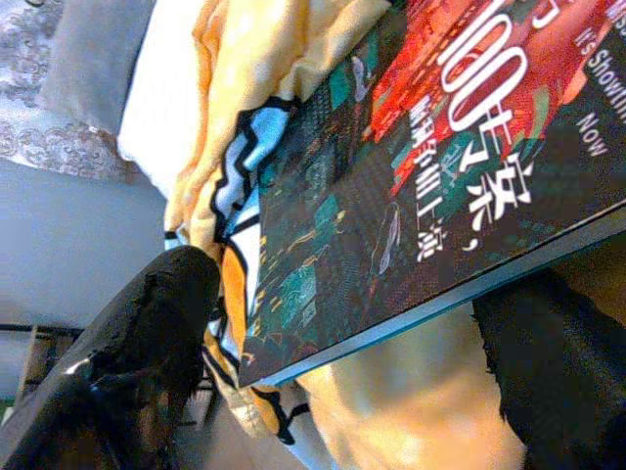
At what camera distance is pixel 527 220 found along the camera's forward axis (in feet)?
0.237

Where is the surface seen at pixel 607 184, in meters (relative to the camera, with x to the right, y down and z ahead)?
(0.046, -0.007, 0.062)

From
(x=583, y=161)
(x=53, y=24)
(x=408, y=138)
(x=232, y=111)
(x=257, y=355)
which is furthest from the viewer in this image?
(x=53, y=24)

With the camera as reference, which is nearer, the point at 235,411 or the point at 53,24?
the point at 235,411

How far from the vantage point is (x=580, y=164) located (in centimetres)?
6.6

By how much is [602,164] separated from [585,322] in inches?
1.05

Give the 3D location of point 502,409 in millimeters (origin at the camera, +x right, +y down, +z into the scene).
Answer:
(38, 36, 79)

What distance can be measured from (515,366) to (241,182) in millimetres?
208

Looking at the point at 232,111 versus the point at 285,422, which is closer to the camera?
the point at 232,111

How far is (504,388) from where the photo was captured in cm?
7.7

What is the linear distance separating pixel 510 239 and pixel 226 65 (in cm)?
20.1

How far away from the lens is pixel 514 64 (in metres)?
0.090

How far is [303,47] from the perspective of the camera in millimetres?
198

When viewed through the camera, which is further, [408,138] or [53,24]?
[53,24]

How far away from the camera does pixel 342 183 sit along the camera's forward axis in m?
0.152

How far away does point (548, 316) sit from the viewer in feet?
0.233

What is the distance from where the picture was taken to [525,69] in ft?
0.281

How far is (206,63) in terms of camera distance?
0.980 ft

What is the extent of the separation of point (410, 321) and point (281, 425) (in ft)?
0.721

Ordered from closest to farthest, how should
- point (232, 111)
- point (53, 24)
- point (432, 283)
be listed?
point (432, 283) < point (232, 111) < point (53, 24)

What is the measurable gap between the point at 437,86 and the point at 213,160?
0.169m

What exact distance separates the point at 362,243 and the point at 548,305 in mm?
59

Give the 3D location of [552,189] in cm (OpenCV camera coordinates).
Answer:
(4.2, -0.7, 7.0)
